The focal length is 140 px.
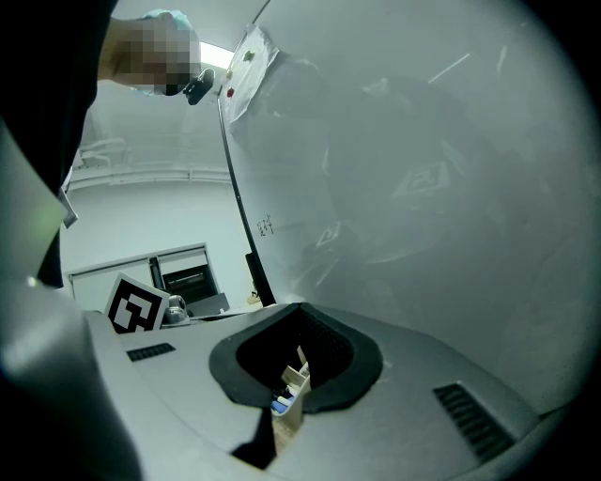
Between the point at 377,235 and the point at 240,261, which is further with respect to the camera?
the point at 240,261

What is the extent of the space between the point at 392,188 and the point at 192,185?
110.99 inches

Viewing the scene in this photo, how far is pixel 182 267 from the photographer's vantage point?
66.87 inches

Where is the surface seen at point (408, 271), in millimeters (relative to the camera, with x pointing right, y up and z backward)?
(75, -23, -84)

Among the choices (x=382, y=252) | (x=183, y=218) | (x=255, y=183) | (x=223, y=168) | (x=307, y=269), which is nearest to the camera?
(x=382, y=252)

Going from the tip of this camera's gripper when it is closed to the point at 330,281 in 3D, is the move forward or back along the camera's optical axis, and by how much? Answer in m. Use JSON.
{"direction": "forward", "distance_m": 0.034}

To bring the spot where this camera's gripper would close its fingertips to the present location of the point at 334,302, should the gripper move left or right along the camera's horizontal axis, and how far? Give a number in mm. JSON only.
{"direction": "right", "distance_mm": 43}

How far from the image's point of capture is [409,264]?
0.083m

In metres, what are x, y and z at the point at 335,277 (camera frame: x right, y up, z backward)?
(0.034, -0.039, -0.134)

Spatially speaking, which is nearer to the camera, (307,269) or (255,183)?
(307,269)

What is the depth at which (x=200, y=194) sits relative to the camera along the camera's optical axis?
6.723ft

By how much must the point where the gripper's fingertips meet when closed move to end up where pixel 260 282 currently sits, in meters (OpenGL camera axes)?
(-0.071, -0.033, -0.157)

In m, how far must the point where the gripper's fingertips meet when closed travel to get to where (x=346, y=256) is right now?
0.062

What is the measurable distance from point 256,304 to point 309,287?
5.640 ft

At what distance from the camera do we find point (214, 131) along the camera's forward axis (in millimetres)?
1883

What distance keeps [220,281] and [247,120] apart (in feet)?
7.223

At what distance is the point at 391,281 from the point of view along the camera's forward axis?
9.5 cm

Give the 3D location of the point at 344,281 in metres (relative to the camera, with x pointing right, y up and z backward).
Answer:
(0.041, -0.041, -0.127)

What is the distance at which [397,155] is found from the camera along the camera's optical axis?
74 millimetres

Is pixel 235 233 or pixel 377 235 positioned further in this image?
pixel 235 233

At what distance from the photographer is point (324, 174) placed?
119mm

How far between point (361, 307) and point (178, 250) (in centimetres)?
237.8

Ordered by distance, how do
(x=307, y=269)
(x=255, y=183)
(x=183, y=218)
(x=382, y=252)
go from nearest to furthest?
(x=382, y=252) → (x=307, y=269) → (x=255, y=183) → (x=183, y=218)

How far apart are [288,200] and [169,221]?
244.1cm

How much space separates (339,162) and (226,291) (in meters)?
2.294

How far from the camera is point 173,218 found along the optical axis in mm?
1698

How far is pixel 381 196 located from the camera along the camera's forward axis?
8.9cm
